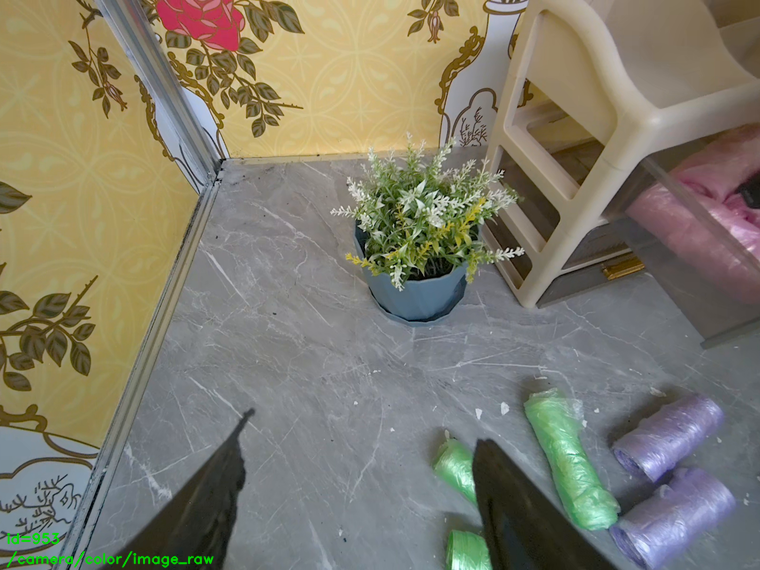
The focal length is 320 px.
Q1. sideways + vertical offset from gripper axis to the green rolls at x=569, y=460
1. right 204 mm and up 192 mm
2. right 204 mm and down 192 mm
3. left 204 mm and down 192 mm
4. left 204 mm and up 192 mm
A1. 2

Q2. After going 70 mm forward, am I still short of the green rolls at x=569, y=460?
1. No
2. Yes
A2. 2

